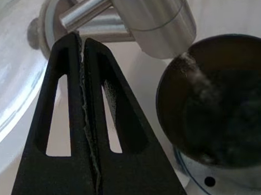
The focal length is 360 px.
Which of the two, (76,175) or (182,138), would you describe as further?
(182,138)

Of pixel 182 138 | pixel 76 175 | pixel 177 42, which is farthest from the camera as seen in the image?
pixel 182 138

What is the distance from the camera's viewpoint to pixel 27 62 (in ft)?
0.543

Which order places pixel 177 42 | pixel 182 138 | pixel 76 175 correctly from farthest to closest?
pixel 182 138 → pixel 177 42 → pixel 76 175

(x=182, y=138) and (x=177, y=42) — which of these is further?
(x=182, y=138)

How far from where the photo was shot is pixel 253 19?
0.388 meters

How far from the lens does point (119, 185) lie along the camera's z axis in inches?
3.09

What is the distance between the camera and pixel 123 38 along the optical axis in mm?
161

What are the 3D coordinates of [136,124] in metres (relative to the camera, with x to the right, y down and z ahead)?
(0.001, 0.007, 0.094)

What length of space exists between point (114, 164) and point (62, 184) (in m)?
0.013

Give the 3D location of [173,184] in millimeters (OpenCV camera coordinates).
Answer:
(8, 18, 81)

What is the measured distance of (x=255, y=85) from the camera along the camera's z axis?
0.776 feet

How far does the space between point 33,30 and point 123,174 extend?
0.105 m

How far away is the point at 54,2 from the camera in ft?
0.524

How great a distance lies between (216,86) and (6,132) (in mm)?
137

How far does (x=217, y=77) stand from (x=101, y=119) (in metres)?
0.158

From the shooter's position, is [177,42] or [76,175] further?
[177,42]

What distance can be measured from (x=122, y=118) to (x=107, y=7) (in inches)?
2.26

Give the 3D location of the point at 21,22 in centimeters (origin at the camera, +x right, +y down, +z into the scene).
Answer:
(-5.2, -3.6, 16.8)

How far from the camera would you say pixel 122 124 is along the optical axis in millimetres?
101

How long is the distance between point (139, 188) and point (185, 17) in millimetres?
89

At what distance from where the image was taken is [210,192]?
308 mm

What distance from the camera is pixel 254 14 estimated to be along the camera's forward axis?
1.275 feet
